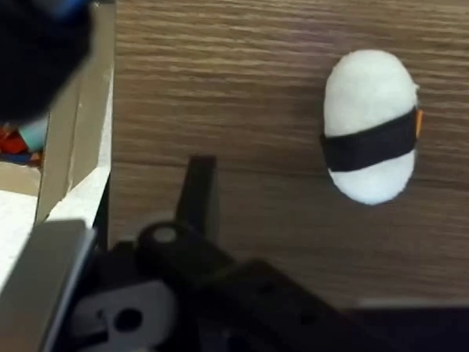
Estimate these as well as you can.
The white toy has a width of 3.4 cm.
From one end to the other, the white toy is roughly 5.7 cm.
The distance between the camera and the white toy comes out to 19.5 cm.
